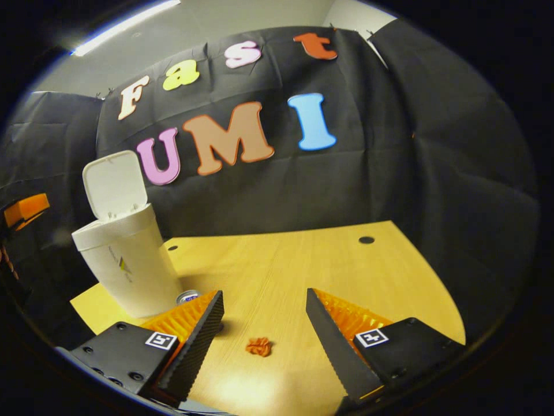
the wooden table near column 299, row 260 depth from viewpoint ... 52cm
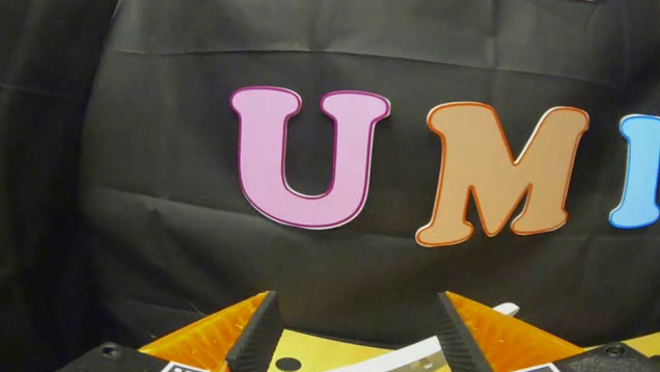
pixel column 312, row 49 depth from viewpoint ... 56cm
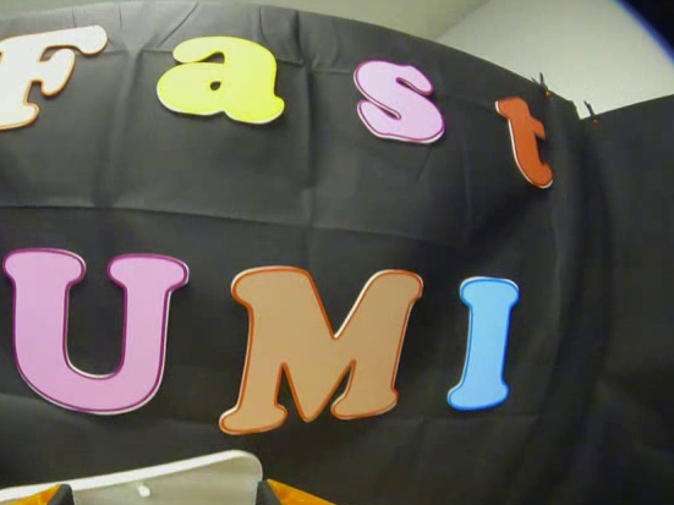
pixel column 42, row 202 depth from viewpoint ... 48cm
